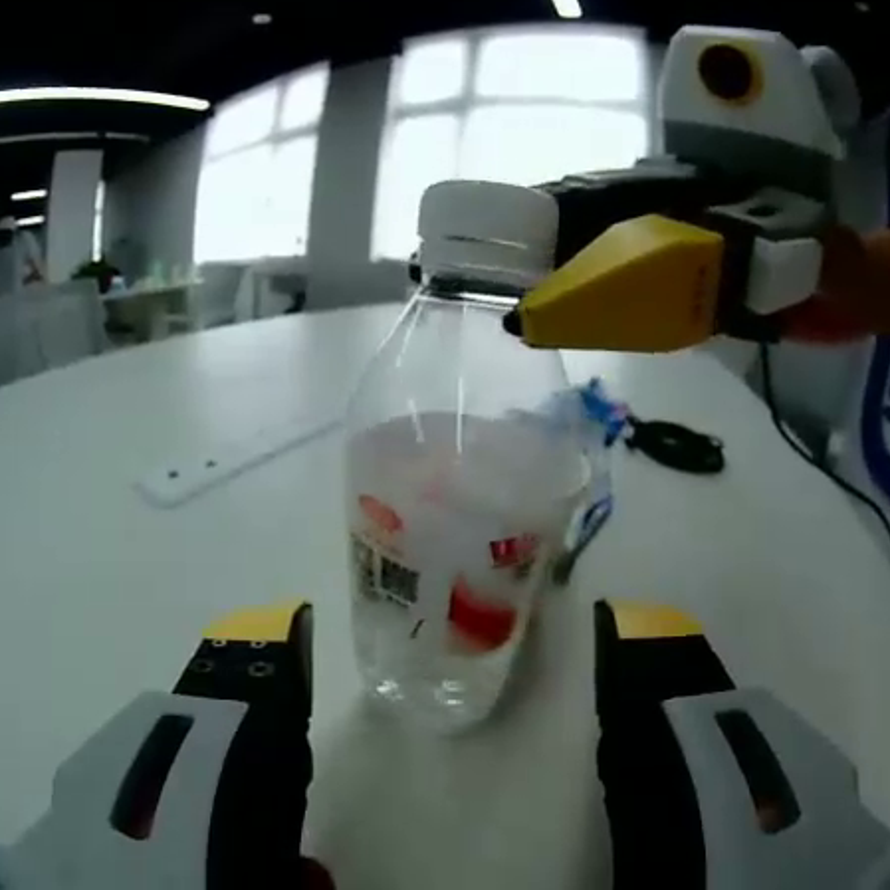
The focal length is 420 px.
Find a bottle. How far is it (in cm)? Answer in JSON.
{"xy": [468, 468], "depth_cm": 8.4}
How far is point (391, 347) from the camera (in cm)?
9.5
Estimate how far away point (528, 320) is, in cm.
7.5
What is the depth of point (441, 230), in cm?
8.0
